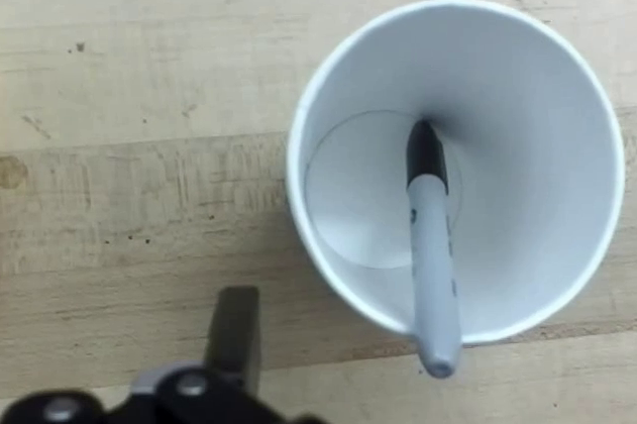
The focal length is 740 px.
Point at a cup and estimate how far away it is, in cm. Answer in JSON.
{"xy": [454, 63], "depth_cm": 22.4}
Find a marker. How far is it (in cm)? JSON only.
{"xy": [427, 174], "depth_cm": 24.0}
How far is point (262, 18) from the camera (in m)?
0.29
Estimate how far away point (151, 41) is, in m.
0.28
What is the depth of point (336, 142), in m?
0.28
